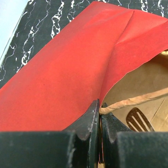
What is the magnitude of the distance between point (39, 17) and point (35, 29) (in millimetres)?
45

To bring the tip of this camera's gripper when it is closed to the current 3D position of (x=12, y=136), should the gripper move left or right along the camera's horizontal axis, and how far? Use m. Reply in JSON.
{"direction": "left", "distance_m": 0.033}

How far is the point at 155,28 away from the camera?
0.150m

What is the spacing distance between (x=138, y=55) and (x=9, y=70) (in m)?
0.387

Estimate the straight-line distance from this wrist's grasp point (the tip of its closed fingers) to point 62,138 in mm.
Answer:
112

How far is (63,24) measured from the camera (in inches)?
18.28

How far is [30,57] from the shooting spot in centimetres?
43.6

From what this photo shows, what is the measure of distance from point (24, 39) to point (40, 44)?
0.181 ft

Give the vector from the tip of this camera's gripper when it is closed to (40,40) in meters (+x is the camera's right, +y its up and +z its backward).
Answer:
(-0.140, 0.144, -0.305)

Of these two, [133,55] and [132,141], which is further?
[133,55]

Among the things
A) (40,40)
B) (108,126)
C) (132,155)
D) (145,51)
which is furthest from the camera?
(40,40)

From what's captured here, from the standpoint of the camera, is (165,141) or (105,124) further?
(105,124)

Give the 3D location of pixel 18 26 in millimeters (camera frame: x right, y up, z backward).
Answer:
(-196, 174, -484)

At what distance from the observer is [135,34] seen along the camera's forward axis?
0.155 m

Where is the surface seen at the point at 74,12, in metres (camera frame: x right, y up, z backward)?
(-0.028, 0.223, -0.477)

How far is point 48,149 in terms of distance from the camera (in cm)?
3.4

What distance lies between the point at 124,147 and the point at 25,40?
48.5cm

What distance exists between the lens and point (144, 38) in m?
0.145

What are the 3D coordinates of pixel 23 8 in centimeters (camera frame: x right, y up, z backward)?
(-19.4, 24.5, -51.3)

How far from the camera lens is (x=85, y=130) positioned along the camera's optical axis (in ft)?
0.258

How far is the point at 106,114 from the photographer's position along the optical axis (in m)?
0.105

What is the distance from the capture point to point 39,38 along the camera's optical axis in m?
0.456

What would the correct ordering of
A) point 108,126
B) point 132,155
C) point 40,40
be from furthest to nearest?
point 40,40 > point 108,126 > point 132,155

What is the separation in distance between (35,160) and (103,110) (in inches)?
3.32

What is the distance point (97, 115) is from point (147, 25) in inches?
4.57

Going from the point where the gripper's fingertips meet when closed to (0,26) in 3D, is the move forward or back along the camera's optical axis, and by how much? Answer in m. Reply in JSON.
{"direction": "forward", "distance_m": 0.320}
